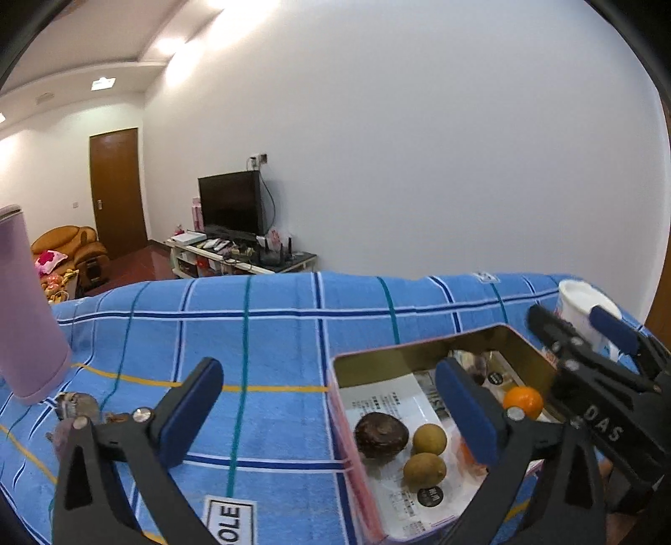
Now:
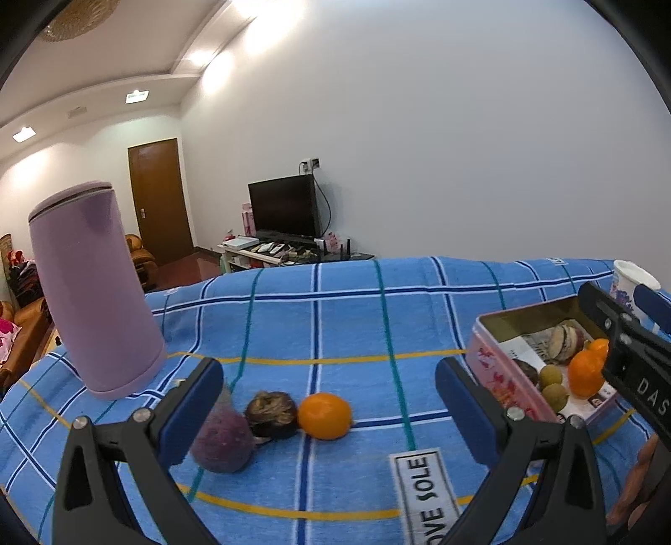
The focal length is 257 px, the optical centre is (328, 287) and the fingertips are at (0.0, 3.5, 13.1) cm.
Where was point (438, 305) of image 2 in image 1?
[307, 332]
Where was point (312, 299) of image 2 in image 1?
[178, 319]
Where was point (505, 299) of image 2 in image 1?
[400, 327]
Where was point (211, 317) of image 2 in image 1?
[101, 331]
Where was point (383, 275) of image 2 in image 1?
[250, 295]
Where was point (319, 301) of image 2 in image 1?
[184, 321]
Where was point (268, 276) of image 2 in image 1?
[150, 290]
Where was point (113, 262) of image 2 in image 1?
[18, 283]
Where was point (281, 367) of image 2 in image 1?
[146, 387]
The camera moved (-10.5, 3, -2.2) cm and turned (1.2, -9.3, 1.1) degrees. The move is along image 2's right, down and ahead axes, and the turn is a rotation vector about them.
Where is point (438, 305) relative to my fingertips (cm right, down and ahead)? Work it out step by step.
In image 1: (307, 332)
Lens distortion: too large to triangulate
Depth ≈ 27.8 cm
Right of the camera ≈ 12.7 cm
Down from the camera ≈ 2.2 cm
Offset = (right, down, depth) − fingertips = (12.7, 2.2, 27.8) − (0.0, 3.5, 13.1) = (12.7, -1.3, 14.7) cm
Would the fingertips close on that exact spot? no
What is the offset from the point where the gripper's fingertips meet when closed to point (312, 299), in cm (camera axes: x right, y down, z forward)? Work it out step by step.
In image 1: (178, 319)
Lens distortion: too large to triangulate
Depth ≈ 29.8 cm
Right of the camera = (x − centre x) × depth ÷ focal length = (312 − 328) × 29.8 ÷ 257 = -1.9 cm
Down from the camera = (y − centre y) × depth ÷ focal length = (299 − 287) × 29.8 ÷ 257 = 1.4 cm
Offset = (right, down, depth) − fingertips = (-1.9, 1.4, 29.8) − (0.0, 3.5, 13.1) = (-1.9, -2.1, 16.7) cm
Would the fingertips close on that exact spot? no
